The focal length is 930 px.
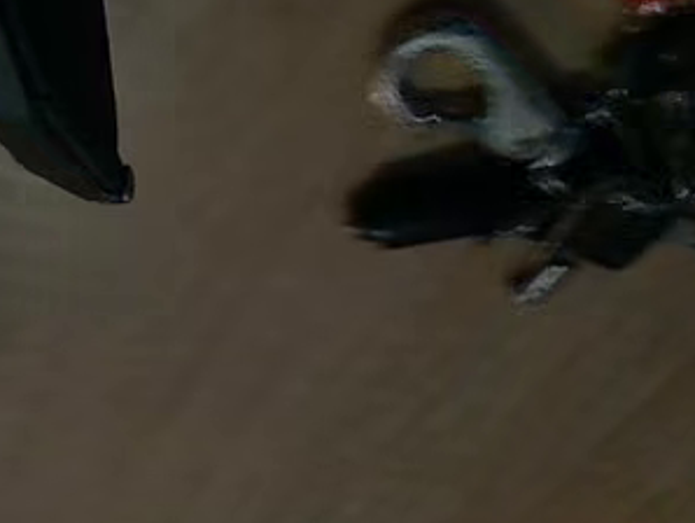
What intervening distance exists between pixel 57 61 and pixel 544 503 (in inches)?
9.73

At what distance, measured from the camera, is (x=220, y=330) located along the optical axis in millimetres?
213

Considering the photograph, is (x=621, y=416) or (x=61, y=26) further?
(x=621, y=416)

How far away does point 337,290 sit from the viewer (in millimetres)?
211

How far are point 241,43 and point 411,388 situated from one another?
109mm

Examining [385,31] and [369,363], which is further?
[369,363]

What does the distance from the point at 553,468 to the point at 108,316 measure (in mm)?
146

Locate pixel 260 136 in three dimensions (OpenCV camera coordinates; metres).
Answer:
(-0.017, -0.024, 0.180)

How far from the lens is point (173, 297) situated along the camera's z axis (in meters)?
0.20

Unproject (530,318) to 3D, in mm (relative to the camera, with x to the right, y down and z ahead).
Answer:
(45, 14, 229)

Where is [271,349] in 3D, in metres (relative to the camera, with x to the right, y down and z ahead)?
(-0.018, 0.021, 0.220)

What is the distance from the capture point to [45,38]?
78 millimetres

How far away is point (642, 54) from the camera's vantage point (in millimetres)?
178

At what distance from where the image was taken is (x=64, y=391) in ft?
0.71

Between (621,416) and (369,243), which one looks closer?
(369,243)

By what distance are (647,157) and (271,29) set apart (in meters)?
0.08

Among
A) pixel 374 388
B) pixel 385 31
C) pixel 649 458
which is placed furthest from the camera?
pixel 649 458

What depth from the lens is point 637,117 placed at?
0.18 metres

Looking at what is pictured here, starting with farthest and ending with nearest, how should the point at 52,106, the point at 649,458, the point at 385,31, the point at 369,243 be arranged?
the point at 649,458, the point at 369,243, the point at 385,31, the point at 52,106

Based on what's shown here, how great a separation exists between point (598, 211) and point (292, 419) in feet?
0.32

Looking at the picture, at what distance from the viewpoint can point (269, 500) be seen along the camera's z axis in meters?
0.26

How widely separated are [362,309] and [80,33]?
0.13 meters

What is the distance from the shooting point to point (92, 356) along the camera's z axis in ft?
0.69
